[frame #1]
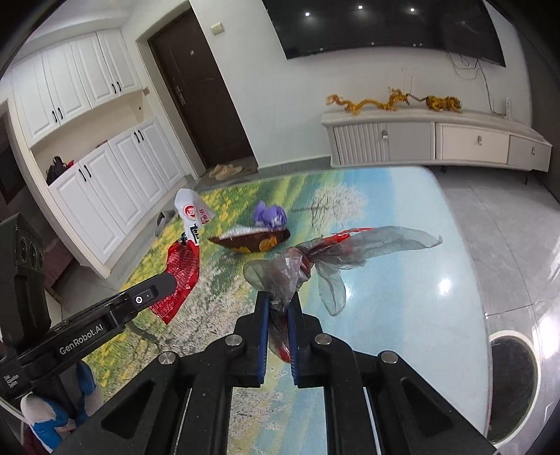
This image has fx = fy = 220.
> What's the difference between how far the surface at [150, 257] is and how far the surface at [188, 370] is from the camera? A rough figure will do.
The surface at [150, 257] is farther from the camera than the surface at [188, 370] by 14in.
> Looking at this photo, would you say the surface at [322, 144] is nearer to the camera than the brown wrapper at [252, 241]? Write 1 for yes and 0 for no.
0
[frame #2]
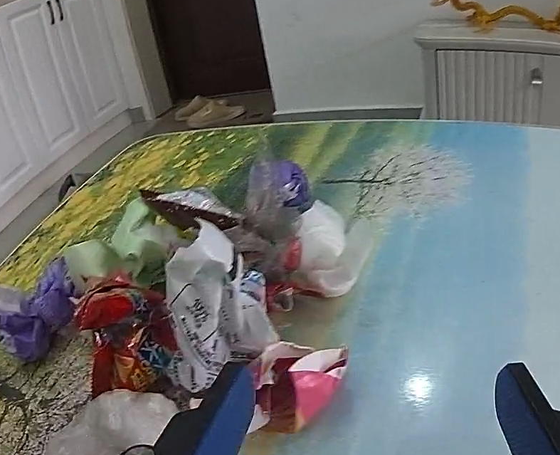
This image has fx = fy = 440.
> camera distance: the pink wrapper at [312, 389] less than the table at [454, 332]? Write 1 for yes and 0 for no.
1
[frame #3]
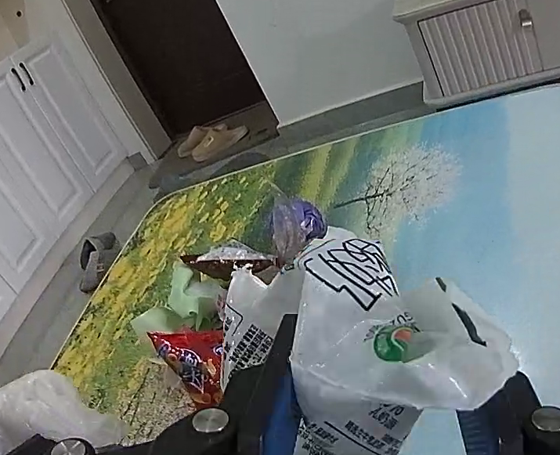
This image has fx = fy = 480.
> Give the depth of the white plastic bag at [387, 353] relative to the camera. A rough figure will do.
The distance from the camera to the white plastic bag at [387, 353] is 4in.
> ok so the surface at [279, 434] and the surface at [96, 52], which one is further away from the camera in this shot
Between the surface at [279, 434] and the surface at [96, 52], the greater distance from the camera belongs to the surface at [96, 52].
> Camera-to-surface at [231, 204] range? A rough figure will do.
The estimated depth of the surface at [231, 204] from the camera is 23in.
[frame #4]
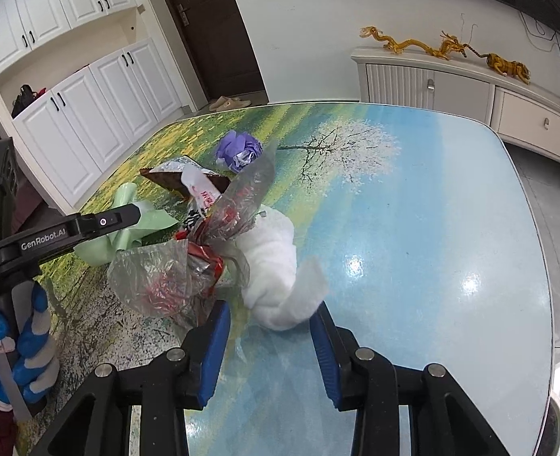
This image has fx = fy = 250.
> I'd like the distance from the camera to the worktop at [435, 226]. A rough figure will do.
From where the picture was taken, the worktop at [435, 226] is about 6in away.
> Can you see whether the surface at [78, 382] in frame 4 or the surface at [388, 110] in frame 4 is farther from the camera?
Of the surface at [78, 382] in frame 4 and the surface at [388, 110] in frame 4, the more remote from the camera is the surface at [388, 110] in frame 4.
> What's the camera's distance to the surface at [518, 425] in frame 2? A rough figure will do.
Relative to the camera, the surface at [518, 425] in frame 2 sits at a depth of 3in.
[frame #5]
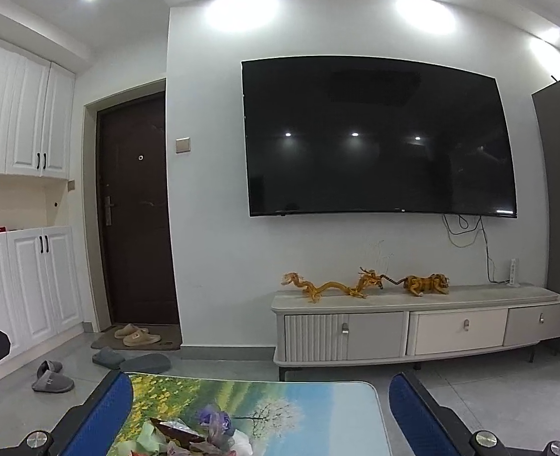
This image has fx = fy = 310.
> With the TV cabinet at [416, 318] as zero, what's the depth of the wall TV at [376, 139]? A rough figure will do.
The distance from the camera to the wall TV at [376, 139] exceeds that to the TV cabinet at [416, 318] by 9in.
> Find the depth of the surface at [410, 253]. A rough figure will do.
The depth of the surface at [410, 253] is 62in.
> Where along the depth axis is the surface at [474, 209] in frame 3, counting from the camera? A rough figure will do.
From the lens, the surface at [474, 209] in frame 3 is about 14in away.
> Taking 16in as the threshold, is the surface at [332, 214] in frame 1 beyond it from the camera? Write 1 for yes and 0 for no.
0
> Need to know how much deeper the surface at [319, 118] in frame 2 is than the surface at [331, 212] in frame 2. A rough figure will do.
Seen from the camera, the surface at [319, 118] in frame 2 lies further off than the surface at [331, 212] in frame 2 by about 53in.
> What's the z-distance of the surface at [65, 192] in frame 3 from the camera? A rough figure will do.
The camera is separated from the surface at [65, 192] in frame 3 by 87in.
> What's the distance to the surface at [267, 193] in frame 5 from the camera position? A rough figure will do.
The surface at [267, 193] in frame 5 sits 61in from the camera.
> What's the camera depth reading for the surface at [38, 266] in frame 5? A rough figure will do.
From the look of it, the surface at [38, 266] in frame 5 is 69in from the camera.
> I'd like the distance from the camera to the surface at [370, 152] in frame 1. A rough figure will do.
The depth of the surface at [370, 152] in frame 1 is 40in.
